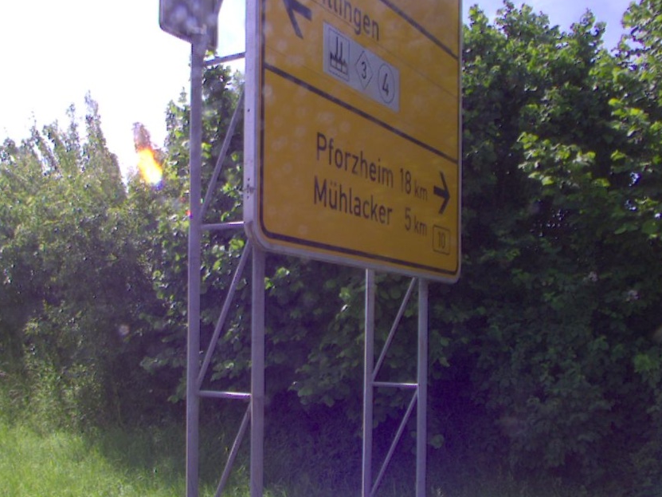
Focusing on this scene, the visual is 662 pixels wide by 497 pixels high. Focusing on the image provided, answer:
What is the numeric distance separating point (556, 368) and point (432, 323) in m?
1.17

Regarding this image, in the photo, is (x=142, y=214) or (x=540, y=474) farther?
(x=142, y=214)

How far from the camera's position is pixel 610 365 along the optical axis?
741 centimetres

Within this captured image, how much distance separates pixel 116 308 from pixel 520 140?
5816 mm

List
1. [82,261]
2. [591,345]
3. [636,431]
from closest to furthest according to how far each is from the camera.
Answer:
[591,345] → [636,431] → [82,261]

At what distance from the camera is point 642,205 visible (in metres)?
7.76

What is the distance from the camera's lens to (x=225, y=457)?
28.0 ft

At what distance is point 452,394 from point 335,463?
4.92 feet

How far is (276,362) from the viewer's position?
8.12 m

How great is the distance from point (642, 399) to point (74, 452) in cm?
657

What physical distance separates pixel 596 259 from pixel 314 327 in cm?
308

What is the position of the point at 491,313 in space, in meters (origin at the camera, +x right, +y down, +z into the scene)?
(1.54, 0.62, 7.82)

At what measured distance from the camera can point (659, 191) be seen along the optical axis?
7403 mm

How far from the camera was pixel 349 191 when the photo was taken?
439cm

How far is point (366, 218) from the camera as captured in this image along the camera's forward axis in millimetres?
4558

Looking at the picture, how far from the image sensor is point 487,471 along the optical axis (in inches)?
303

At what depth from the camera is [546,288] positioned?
762cm

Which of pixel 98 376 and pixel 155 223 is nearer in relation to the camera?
pixel 155 223

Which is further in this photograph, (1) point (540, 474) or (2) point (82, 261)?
(2) point (82, 261)

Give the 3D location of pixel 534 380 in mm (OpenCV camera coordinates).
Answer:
(1832, 1163, 7336)

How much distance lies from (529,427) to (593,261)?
1710 millimetres

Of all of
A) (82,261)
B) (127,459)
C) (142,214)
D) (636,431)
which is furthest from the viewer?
(82,261)

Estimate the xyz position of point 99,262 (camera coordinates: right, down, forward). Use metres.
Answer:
(-3.03, 0.16, 9.98)
